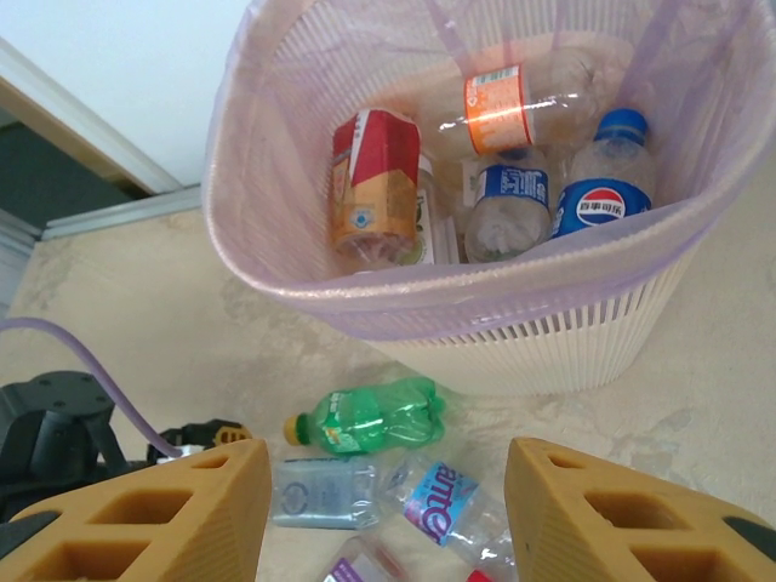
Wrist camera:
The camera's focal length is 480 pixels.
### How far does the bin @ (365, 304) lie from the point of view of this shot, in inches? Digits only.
7.6

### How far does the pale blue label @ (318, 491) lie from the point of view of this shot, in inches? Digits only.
16.4

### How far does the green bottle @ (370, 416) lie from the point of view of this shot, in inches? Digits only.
16.8

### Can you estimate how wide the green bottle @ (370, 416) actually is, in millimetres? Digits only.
61

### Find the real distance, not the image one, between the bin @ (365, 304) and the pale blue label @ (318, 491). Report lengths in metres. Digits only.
0.287

